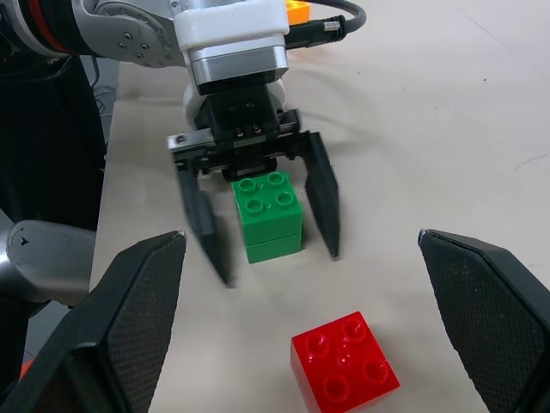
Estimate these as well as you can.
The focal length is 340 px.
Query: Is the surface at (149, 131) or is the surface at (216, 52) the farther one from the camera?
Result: surface at (149, 131)
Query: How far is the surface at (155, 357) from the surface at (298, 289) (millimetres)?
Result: 113
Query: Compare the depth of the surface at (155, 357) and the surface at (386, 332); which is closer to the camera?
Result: surface at (155, 357)
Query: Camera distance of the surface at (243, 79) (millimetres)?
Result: 148
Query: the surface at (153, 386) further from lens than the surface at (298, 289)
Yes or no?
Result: No.
